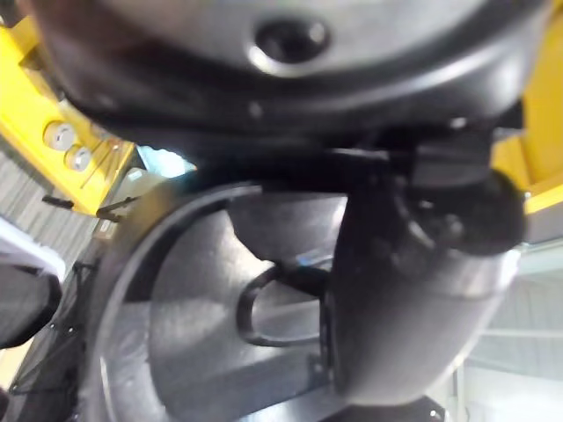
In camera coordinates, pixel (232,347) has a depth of 10.7 cm.
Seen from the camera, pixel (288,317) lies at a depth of 11.1 cm.
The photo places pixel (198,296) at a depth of 9.4 cm.
